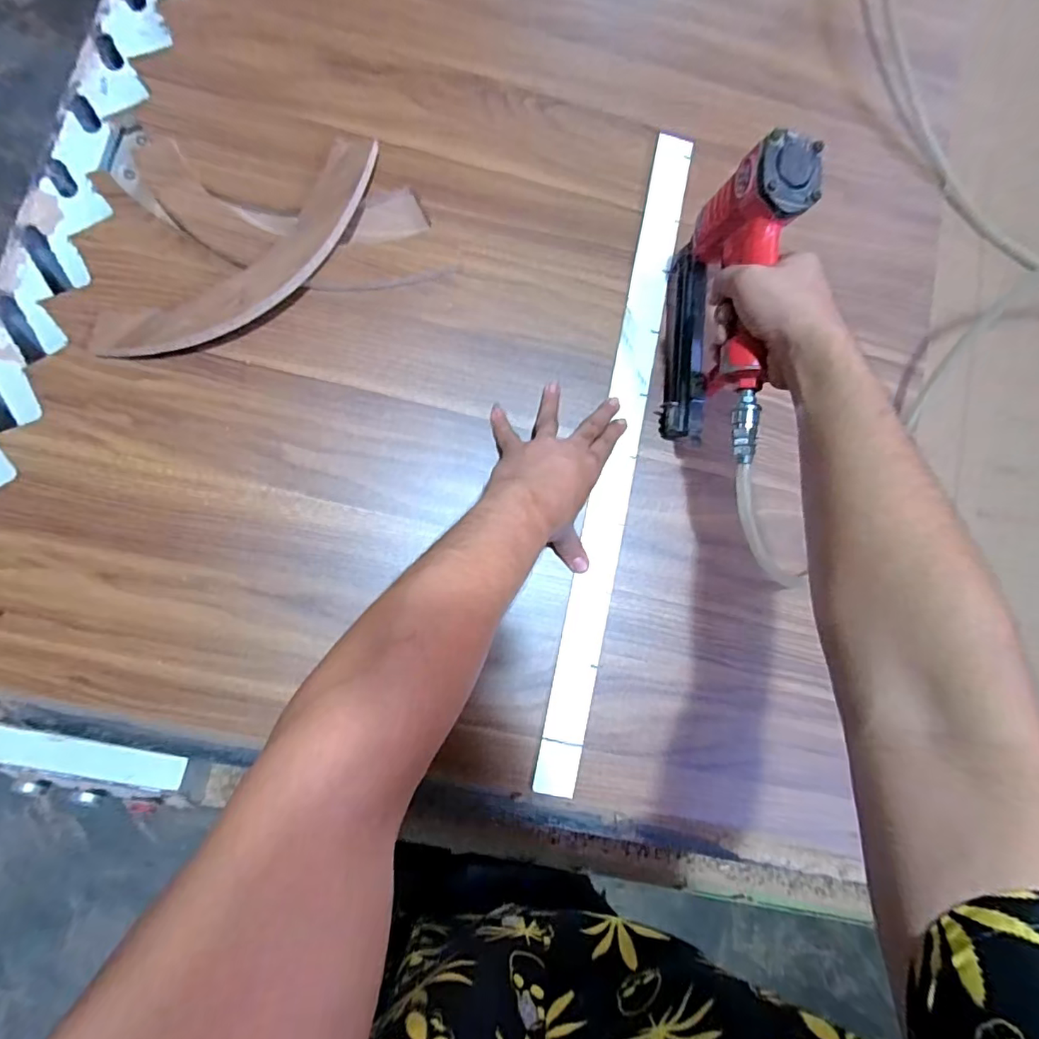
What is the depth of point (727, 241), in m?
0.466
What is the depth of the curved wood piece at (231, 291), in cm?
54.2
